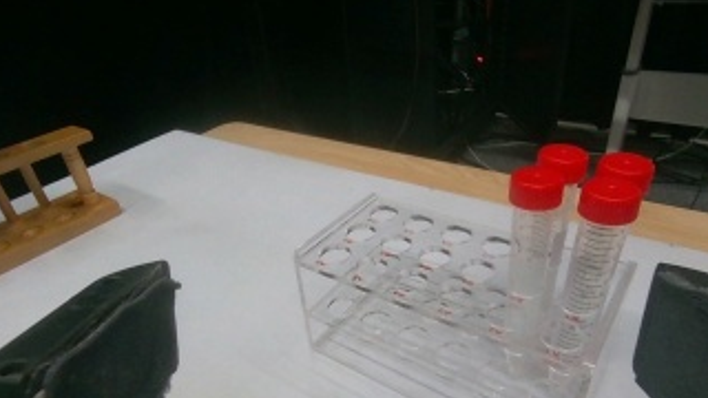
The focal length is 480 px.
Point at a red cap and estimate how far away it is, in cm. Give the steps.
Pixel: (536, 182)
Endpoints: (509, 187), (563, 187)
Apparent size = 563 - 509 = 54 px
Real size ≈ 2.0 cm
Distance = focal length * real size / apparent size = 480 * 2.0 / 54 = 17.8 cm
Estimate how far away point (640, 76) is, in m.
1.456
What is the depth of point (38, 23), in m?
1.040
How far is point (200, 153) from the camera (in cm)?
58.7
